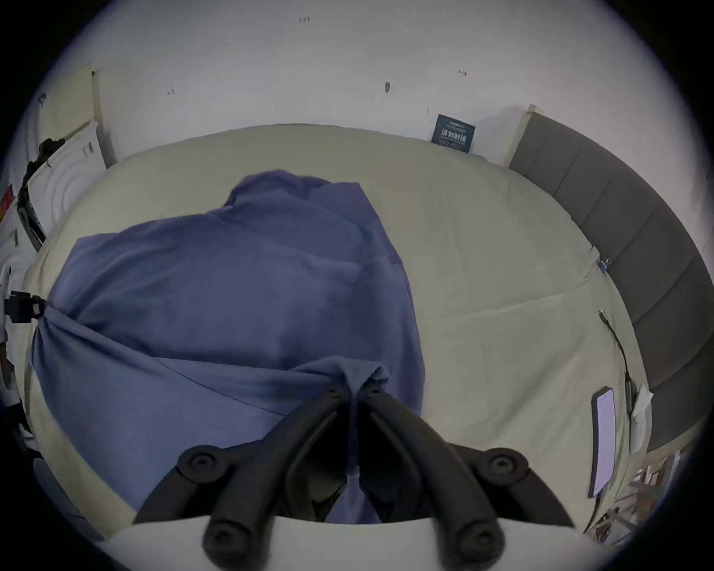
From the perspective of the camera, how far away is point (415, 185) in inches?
13.14

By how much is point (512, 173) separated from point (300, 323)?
87.6 centimetres

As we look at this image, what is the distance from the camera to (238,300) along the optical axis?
0.534ft

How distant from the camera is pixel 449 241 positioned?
0.810 ft

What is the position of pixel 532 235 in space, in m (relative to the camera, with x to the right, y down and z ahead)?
(0.325, -0.094, 0.298)

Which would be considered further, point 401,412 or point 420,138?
point 420,138

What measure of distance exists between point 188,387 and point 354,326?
13.9 cm

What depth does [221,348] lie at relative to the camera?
138 mm

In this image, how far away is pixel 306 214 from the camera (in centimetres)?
22.1

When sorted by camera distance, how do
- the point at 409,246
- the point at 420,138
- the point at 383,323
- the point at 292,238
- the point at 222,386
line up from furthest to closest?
the point at 420,138
the point at 409,246
the point at 292,238
the point at 383,323
the point at 222,386

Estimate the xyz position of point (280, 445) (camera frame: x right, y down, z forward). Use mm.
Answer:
(-25, 51, 52)

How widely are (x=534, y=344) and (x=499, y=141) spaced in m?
0.969

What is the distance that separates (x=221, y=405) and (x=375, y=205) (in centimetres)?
28.0

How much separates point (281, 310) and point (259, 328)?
2.3 cm

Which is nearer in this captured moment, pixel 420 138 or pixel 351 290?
pixel 351 290

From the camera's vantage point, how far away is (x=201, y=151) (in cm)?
41.3

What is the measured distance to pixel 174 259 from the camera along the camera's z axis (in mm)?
176

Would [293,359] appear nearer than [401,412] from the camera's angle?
No

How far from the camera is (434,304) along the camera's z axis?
189 millimetres

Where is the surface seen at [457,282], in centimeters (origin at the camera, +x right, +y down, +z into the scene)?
(10.5, -0.3, 20.7)

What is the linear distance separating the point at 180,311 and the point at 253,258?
87 mm

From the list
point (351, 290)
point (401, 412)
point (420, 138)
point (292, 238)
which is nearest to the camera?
point (401, 412)

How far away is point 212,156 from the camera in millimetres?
377
